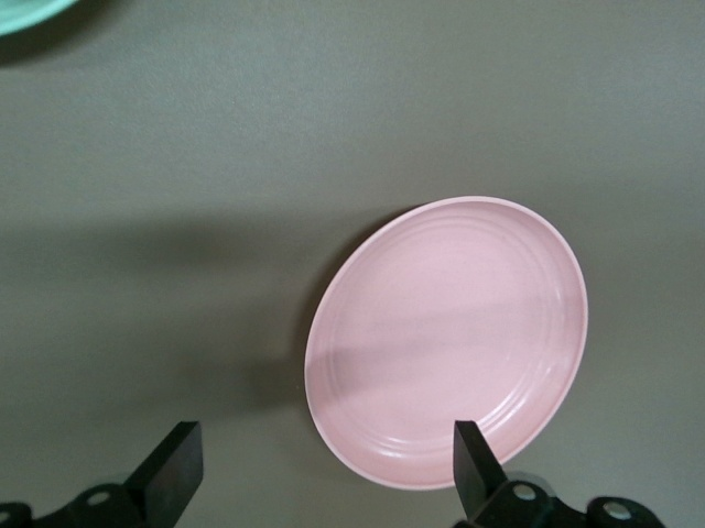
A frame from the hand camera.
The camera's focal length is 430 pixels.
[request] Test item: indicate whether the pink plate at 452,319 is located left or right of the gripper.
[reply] right
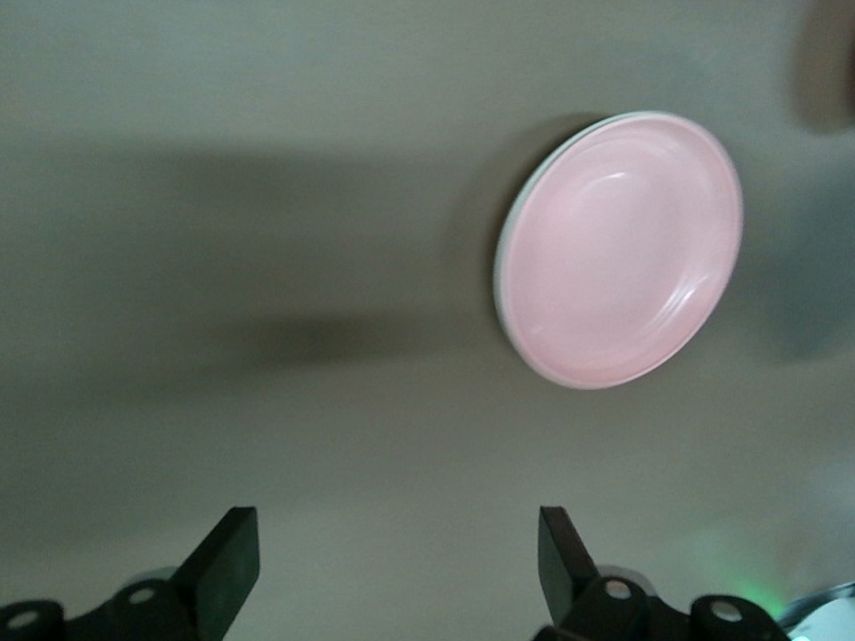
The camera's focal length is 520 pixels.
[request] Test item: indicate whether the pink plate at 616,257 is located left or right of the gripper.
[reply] right
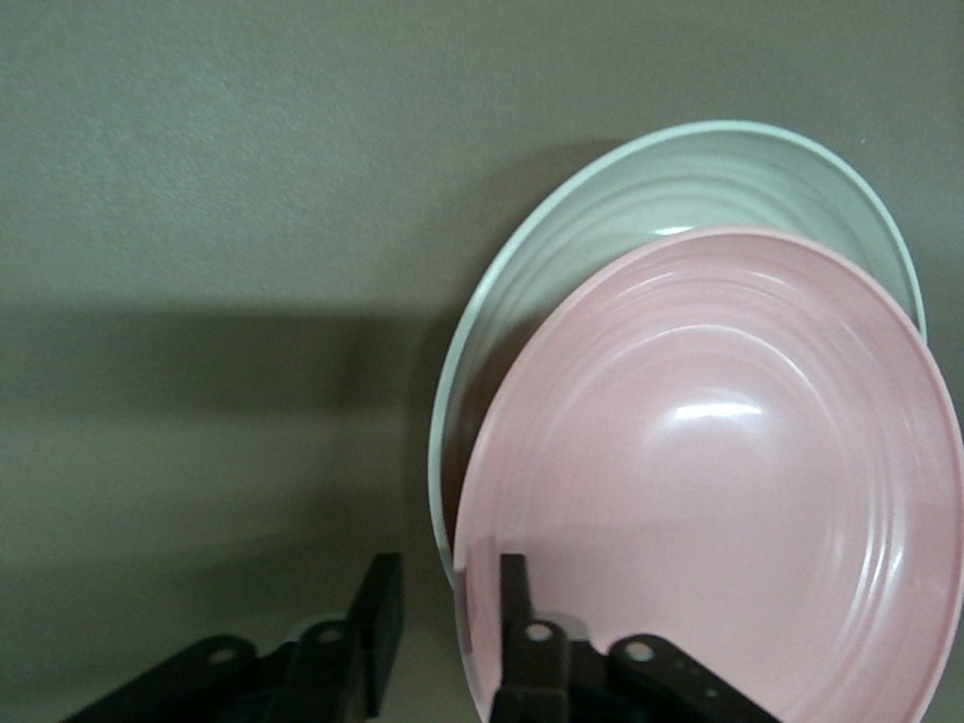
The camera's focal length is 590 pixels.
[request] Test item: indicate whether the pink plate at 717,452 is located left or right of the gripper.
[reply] right
